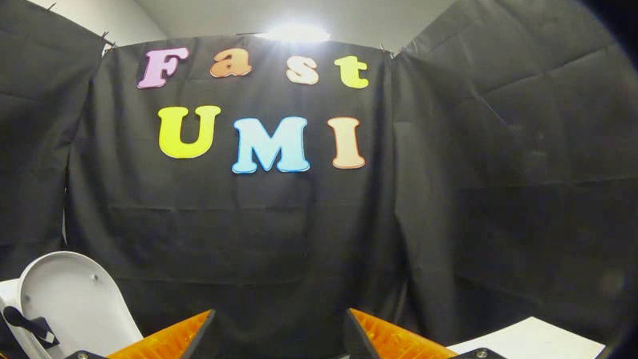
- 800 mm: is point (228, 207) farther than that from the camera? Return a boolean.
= true
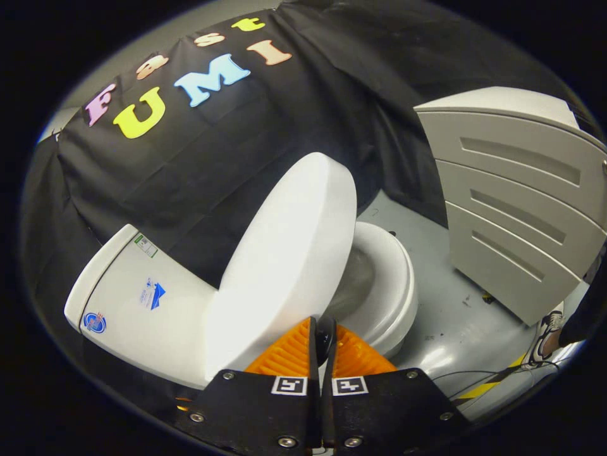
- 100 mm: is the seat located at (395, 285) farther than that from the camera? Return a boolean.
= true
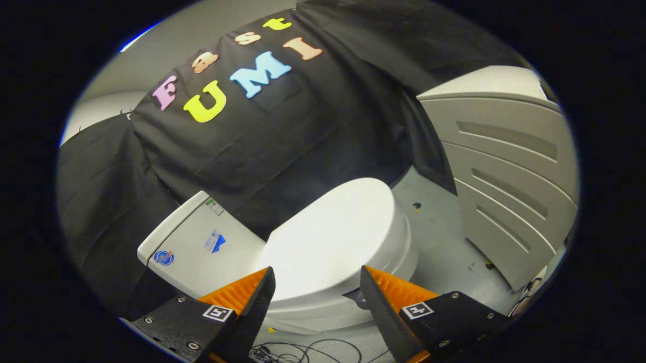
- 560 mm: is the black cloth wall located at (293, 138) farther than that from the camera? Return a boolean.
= true
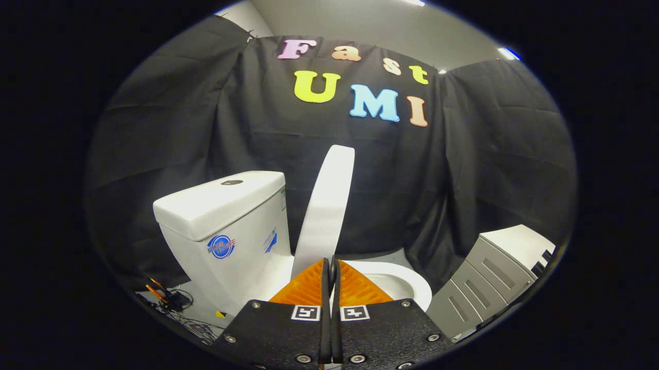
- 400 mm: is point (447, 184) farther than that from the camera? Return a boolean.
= true
